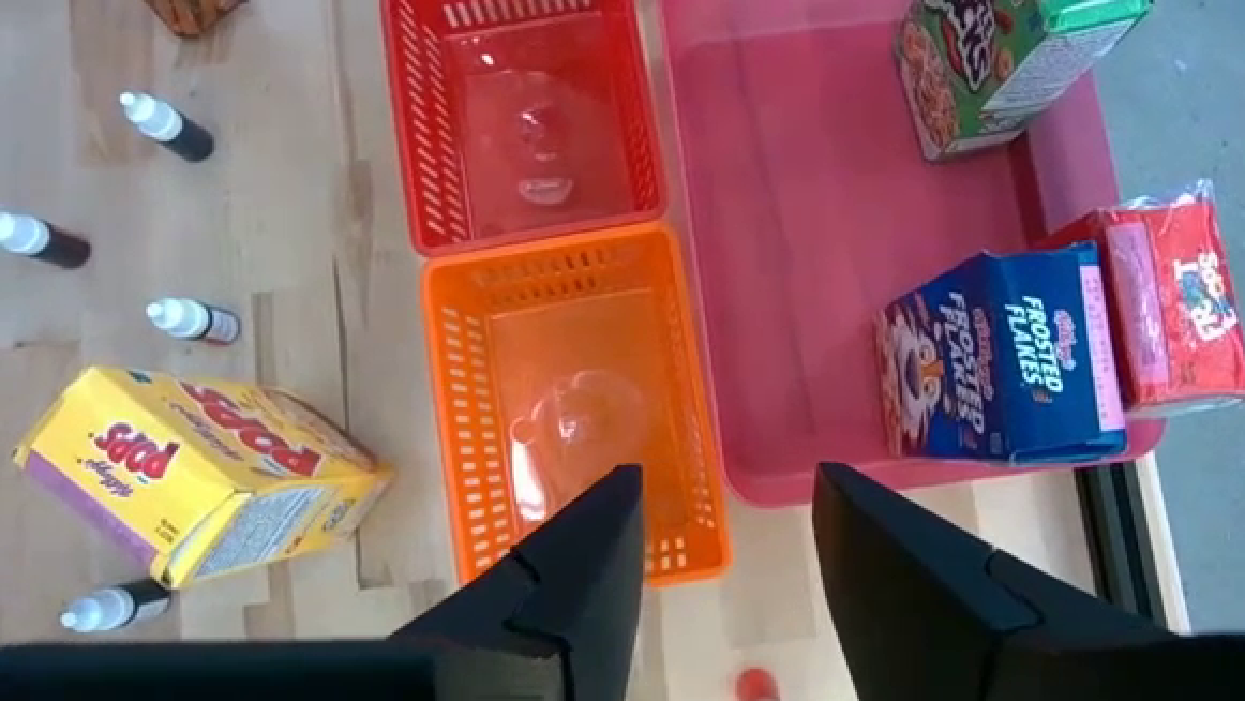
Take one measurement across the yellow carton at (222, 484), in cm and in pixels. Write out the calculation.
Real span ≈ 10.5 cm
Endpoints: (81, 376), (307, 550)
Span in the image = √((307 - 81)² + (550 - 376)²) = 285 px
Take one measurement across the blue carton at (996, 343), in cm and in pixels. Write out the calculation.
Real span ≈ 6.9 cm
Endpoints: (986, 253), (1010, 462)
Span in the image = √((1010 - 986)² + (462 - 253)²) = 210 px
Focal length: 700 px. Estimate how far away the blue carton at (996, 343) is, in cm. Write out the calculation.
Depth = focal length × real span / span in the image = 700 × 6.9 / 210 = 23.0 cm
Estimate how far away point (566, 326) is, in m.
0.35
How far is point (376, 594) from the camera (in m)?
0.34
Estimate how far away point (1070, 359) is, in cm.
22.1
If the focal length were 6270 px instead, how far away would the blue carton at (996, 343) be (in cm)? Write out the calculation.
Depth = focal length × real span / span in the image = 6270 × 6.9 / 210 = 206.0 cm
